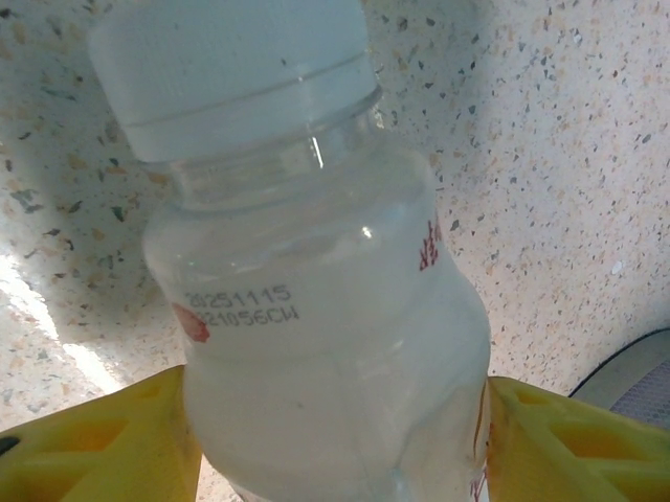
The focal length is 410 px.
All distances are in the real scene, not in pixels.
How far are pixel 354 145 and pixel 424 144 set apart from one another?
0.063 metres

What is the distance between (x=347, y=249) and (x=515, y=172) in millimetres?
109

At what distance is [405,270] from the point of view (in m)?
0.067

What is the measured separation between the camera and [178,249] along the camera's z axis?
0.064 m

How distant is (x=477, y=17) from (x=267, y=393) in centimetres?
11.6

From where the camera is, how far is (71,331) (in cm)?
9.8

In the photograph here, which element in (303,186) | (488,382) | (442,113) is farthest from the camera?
(442,113)

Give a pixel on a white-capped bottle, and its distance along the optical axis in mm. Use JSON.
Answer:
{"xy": [314, 314], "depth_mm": 62}

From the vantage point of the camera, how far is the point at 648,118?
169 mm

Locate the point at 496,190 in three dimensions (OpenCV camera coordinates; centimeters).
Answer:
(5.7, -2.1, 14.4)

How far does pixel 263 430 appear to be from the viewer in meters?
0.069

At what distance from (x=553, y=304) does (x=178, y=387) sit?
169 mm

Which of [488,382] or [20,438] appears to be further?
[488,382]

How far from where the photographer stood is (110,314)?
0.330ft

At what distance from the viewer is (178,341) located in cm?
11.1

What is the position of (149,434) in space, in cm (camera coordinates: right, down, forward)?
(-3.2, 3.2, 7.0)

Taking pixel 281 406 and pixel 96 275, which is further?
pixel 96 275

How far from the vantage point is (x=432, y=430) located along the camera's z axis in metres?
0.073
